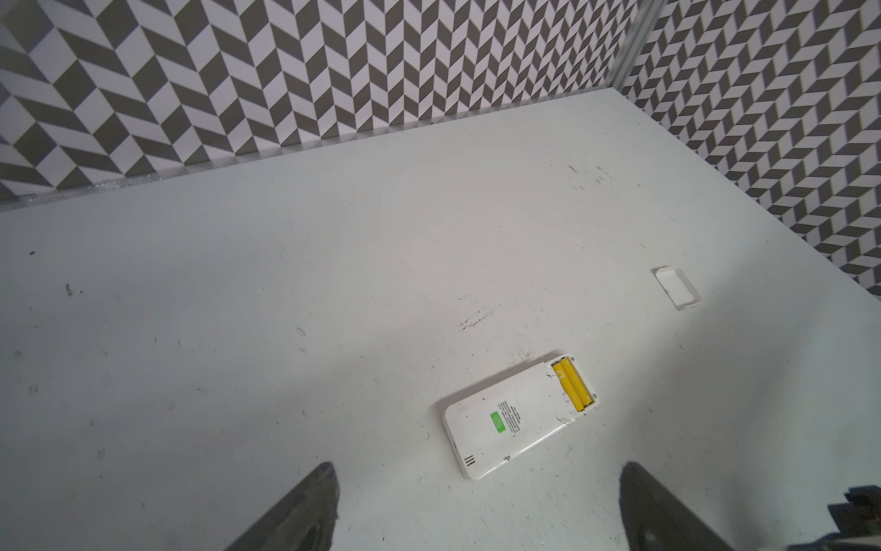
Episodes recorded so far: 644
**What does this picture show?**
A white handheld device lies face down on a scuffed white surface with its yellow-filled compartment open, a small white cover lies nearby, and walls with a grey and white geometric pattern stand behind.

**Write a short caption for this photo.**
An opened white device and a small loose cover rest on a scuffed white surface.

**How far should I advance the hand so its fingertips are level with the point at x=572, y=385?**
6.2 inches

**Which direction, left or right, aligns the end effector with the point at x=502, y=420?**
right

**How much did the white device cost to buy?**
The price can't be told from the photo.

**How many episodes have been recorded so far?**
644 episodes

**Which way to the point at x=572, y=385 from the tool tip, left or right?**
right

**How much more forward travel do the fingers need to be level with the point at x=502, y=420?**
4.8 inches

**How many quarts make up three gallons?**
Three gallons is 12 quarts.

